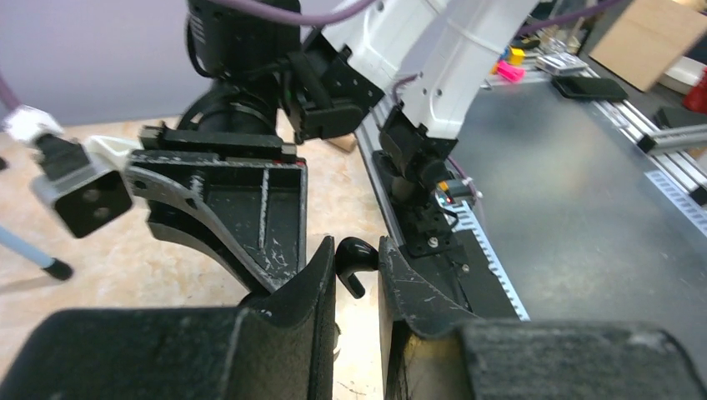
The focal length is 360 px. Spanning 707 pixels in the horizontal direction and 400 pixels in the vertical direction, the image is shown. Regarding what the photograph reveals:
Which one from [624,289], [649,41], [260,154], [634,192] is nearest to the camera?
[260,154]

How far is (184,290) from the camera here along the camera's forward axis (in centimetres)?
42.5

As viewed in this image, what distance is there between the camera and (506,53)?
80.5 centimetres

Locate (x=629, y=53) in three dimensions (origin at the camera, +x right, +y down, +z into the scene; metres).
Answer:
(1.793, -0.973, 2.367)

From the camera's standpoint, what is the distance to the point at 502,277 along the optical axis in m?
0.467

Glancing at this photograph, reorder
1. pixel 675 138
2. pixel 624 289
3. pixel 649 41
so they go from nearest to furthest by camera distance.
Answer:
pixel 624 289
pixel 675 138
pixel 649 41

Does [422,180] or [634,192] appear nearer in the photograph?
[422,180]

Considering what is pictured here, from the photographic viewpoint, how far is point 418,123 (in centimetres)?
39.9

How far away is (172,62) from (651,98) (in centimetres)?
287.2

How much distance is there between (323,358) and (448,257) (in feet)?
1.298

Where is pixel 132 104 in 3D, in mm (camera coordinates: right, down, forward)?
(-397, -167, 625)

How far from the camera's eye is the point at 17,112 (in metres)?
0.206

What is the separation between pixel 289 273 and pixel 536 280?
395mm

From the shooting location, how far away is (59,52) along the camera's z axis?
0.538m

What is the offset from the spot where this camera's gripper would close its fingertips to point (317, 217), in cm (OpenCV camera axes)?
(-5.9, 0.6, 36.0)

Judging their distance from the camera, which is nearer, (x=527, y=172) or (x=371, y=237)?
(x=371, y=237)

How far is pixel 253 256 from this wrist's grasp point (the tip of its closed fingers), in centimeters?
6.9

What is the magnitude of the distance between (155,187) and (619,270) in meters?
0.563

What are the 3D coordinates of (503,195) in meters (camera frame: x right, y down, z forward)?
(0.224, -0.007, 0.561)

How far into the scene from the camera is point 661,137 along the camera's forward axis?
64.5cm

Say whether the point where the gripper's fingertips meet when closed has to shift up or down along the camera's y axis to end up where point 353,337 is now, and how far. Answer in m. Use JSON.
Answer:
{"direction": "down", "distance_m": 0.137}

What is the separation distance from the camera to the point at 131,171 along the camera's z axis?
0.193m

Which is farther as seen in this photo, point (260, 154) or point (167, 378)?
point (260, 154)

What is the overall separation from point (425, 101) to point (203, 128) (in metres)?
0.236

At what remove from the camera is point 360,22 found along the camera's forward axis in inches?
11.07

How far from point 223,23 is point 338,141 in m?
0.375

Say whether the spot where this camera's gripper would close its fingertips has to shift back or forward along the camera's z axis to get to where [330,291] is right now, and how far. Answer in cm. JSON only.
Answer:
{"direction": "back", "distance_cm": 3.3}
